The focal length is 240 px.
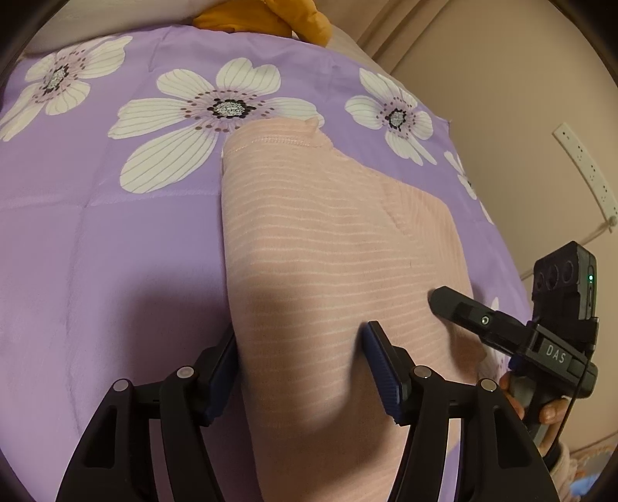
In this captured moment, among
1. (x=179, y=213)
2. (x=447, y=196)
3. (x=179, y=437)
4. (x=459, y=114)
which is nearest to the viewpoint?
(x=179, y=437)

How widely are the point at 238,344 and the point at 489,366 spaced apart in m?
0.268

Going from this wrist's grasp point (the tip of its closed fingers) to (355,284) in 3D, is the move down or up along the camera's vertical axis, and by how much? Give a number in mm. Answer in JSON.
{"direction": "up", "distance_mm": 24}

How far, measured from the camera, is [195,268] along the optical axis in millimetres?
118

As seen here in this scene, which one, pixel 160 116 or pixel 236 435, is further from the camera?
pixel 160 116

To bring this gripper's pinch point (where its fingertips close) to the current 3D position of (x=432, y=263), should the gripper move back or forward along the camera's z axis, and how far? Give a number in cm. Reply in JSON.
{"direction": "forward", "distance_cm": 2.8}

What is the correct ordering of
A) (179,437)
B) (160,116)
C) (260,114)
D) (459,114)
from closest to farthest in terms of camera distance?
(179,437) < (160,116) < (260,114) < (459,114)

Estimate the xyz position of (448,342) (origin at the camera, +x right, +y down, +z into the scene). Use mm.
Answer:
(97, 54, 136)

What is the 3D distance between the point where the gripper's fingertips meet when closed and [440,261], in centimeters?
11.7

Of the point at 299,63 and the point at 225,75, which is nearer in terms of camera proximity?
the point at 225,75

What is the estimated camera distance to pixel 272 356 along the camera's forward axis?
8.7 centimetres

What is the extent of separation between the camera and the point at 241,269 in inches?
3.91

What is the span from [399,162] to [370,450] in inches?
13.32

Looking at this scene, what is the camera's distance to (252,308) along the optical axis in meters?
0.092

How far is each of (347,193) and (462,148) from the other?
1002 mm

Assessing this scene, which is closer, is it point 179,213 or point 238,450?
point 238,450

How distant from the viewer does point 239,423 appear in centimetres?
9.1

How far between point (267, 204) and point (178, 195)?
0.233ft

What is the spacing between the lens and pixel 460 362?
0.457ft

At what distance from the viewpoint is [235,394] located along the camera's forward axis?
9.8cm

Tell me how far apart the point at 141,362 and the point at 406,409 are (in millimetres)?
111

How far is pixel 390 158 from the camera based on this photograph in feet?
0.968

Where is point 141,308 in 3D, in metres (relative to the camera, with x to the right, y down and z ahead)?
(-0.082, 0.022, 0.095)

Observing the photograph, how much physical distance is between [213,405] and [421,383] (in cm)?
7.1

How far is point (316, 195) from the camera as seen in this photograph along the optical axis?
0.123 meters

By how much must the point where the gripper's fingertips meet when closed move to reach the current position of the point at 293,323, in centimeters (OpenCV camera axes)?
(-0.5, -1.1, -3.7)

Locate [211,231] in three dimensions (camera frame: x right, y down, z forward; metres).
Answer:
(-0.057, -0.019, 0.132)
